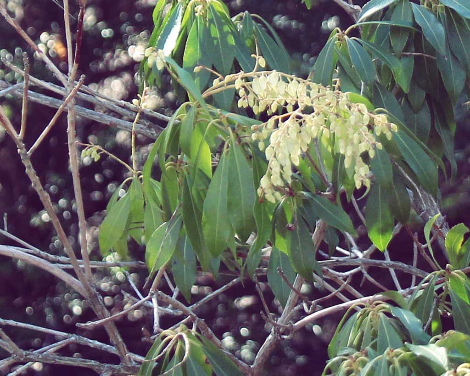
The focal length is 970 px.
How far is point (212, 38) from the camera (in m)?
0.889
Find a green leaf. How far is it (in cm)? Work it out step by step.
Position in the image: (217, 210)
Endpoints: (214, 256), (222, 155)
Span in pixels = √((222 − 214)² + (256 − 155)²) = 101 px
True span ≈ 7.9 cm
Depth = focal length × true span ÷ span in pixels = 970 × 7.9 ÷ 101 = 75.9 cm
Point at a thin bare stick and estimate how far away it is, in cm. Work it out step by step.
Position in the image: (24, 96)
Endpoints: (22, 138), (26, 54)
Span in pixels = √((26 − 22)² + (138 − 54)²) = 84 px
True span ≈ 6.4 cm
Depth = focal length × true span ÷ span in pixels = 970 × 6.4 ÷ 84 = 73.9 cm
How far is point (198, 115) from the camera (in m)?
0.769
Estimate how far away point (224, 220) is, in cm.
75.1
